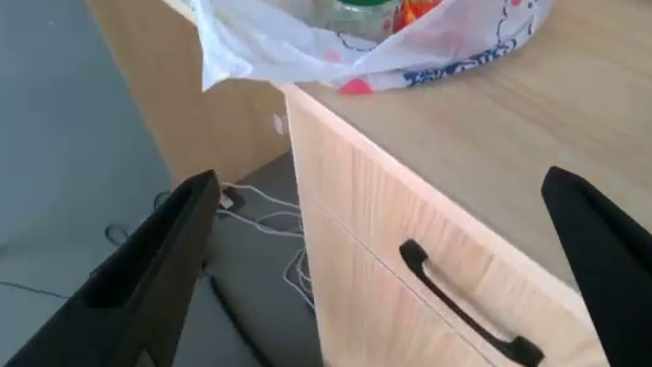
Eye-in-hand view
camera-to-pixel (486,148) distance	29.8 centimeters.
3D distance between pixel (486,148) and pixel (618,110)	11.7 centimeters.
distance between pixel (171,218) and pixel (565,21)	42.2 centimeters.
pixel (258,153) to pixel (213,71) straight line	126.6 centimeters.
camera-to-pixel (213,71) distance	32.2 centimeters.
pixel (171,218) distance from lens	10.2 centimeters.
pixel (618,110) observed depth	31.2 centimeters.
farther from lens, pixel (526,65) or pixel (258,153)	Pixel (258,153).
